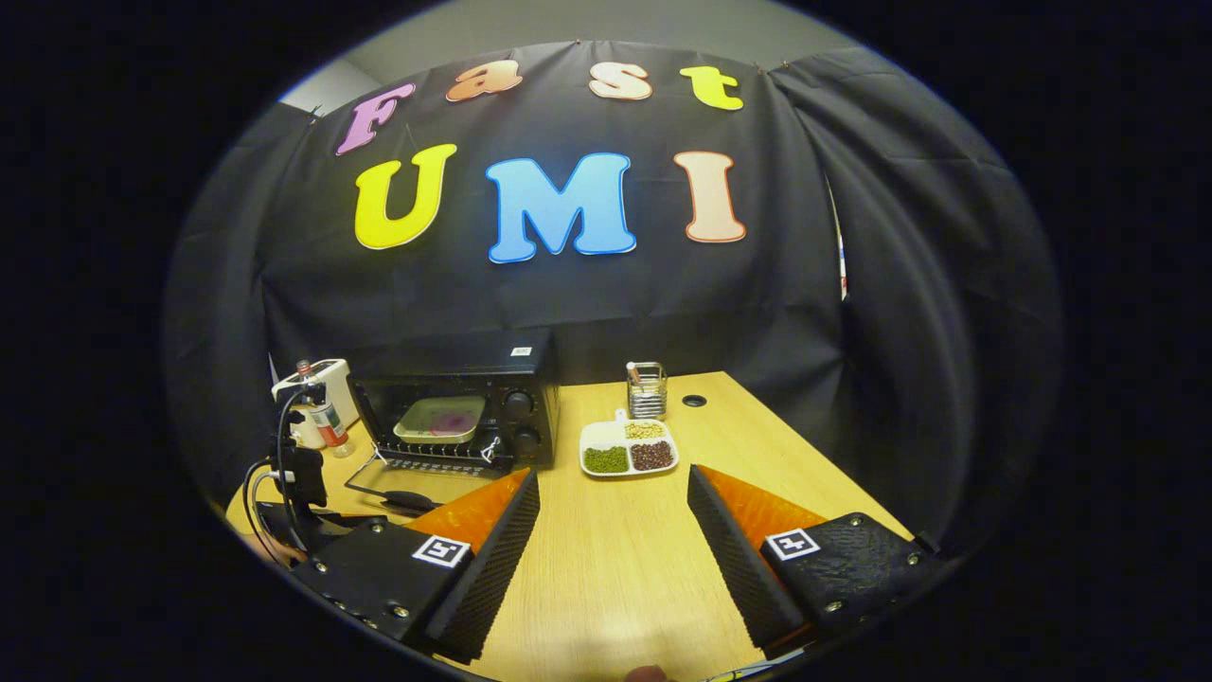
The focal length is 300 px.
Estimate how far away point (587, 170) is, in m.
0.601
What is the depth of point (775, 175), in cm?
63.1
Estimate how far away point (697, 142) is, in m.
0.600
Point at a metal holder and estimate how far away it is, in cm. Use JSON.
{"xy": [646, 391], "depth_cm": 58.3}
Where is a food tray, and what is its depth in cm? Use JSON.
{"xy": [603, 434], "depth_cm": 53.0}
